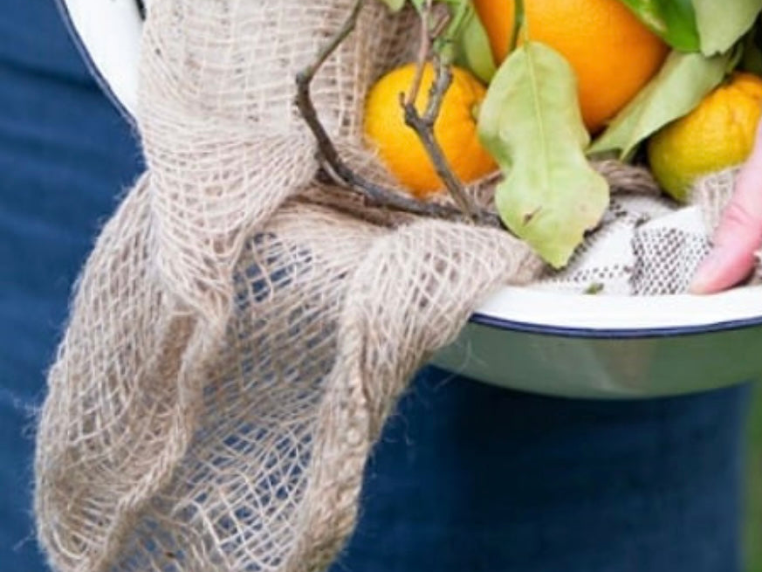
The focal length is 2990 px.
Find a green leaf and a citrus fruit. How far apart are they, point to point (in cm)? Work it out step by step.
Green leaf: at (541, 153), depth ≈ 100.0 cm
Citrus fruit: at (572, 27), depth ≈ 102.4 cm
Gap across the image ≈ 4.4 cm
Depth gap = 102.4 - 100.0 = 2.4 cm
Distance = √(gap across the image² + depth gap²) = √(4.4² + 2.4²) = 5.0 cm
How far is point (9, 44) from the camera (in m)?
1.213
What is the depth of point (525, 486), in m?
1.224
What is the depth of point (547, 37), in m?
1.023
